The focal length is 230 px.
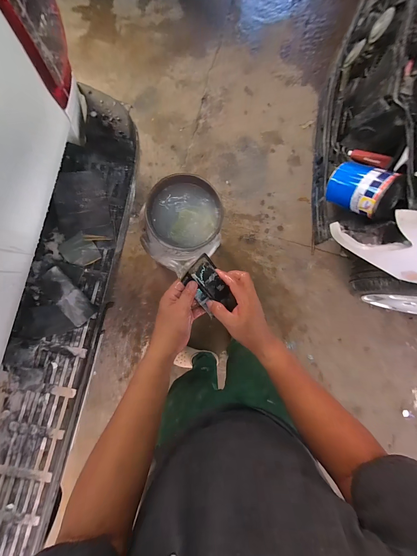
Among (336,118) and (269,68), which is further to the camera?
(269,68)

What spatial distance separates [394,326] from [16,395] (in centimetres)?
182.5

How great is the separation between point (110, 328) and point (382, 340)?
1.633 metres

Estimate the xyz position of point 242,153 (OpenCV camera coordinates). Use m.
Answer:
(0.204, -0.758, 1.403)

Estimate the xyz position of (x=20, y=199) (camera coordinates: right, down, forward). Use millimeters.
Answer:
(-333, -139, 410)

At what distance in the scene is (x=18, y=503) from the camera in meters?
0.512

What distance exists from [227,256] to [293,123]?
38.54 inches

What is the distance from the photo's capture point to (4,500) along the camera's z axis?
20.02 inches

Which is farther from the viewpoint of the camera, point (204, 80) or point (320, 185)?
point (204, 80)

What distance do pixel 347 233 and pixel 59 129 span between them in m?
0.986

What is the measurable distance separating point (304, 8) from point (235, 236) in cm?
155.2

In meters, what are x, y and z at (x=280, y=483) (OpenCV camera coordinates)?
(0.085, 0.243, 0.274)

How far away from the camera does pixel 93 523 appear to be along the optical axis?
0.269m

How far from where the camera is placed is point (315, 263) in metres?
1.510

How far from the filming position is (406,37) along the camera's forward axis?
76.5cm

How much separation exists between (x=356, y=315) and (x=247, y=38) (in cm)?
187.4

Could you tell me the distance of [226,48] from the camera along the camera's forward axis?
4.799 ft

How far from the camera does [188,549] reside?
222mm

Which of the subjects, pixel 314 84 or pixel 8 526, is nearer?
pixel 8 526

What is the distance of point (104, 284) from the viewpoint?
0.560m

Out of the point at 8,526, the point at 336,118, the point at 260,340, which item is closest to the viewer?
the point at 260,340

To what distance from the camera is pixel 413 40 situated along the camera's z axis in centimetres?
76.4

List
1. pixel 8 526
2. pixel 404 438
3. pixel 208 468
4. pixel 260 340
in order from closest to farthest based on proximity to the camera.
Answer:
pixel 208 468 < pixel 260 340 < pixel 8 526 < pixel 404 438
